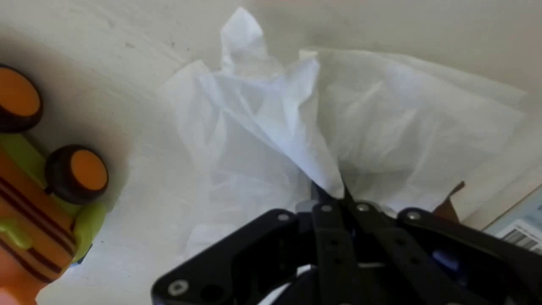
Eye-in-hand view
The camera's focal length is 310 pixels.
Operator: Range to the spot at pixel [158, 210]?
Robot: 183 mm
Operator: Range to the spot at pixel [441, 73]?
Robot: 142 mm
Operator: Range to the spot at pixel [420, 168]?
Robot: 167 mm
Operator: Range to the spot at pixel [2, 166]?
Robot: 127 mm
